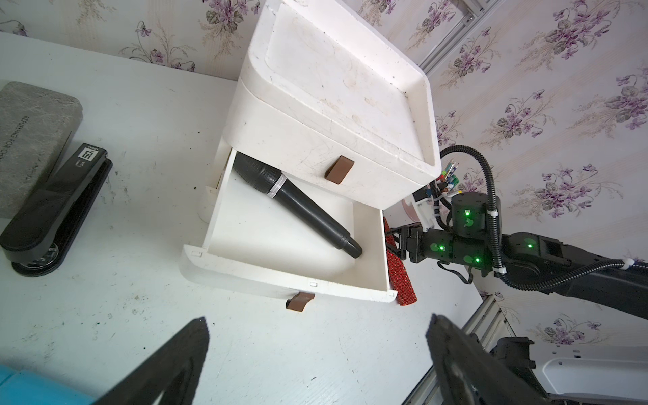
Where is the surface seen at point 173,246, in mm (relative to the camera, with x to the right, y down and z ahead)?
(-209, 63, 324)

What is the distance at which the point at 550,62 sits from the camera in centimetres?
59.2

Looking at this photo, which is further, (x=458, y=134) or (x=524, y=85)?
(x=458, y=134)

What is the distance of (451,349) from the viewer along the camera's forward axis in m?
0.08

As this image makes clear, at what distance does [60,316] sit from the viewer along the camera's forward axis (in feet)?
0.79

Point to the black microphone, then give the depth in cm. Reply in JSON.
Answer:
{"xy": [298, 207], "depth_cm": 32.0}

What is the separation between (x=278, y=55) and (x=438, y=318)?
25.6cm

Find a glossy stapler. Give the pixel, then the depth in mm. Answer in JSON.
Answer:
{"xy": [52, 216], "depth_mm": 231}

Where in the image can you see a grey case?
[31, 133]

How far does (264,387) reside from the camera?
309mm

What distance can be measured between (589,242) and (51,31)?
46.70 inches

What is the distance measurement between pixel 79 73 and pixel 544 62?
39.85 inches

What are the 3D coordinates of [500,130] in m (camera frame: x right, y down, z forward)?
(0.544, -0.195, 0.686)

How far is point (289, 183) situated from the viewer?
0.32 metres

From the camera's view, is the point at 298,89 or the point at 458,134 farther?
the point at 458,134

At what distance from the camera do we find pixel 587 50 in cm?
54.4

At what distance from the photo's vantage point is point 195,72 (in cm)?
49.6

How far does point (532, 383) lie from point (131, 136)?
2.566 feet

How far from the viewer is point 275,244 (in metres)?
0.32

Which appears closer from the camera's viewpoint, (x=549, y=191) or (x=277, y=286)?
(x=277, y=286)
